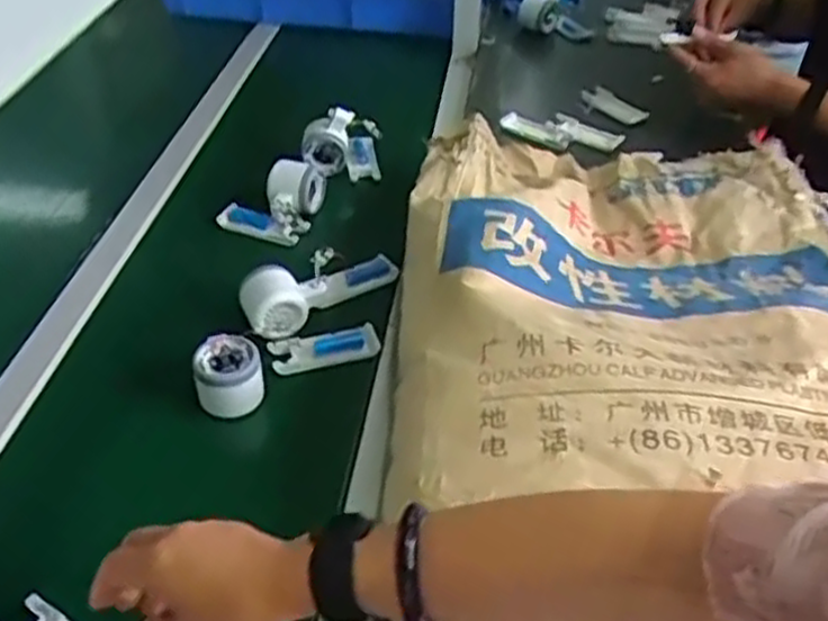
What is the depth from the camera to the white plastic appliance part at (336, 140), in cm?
107.6
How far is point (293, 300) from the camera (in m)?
0.840
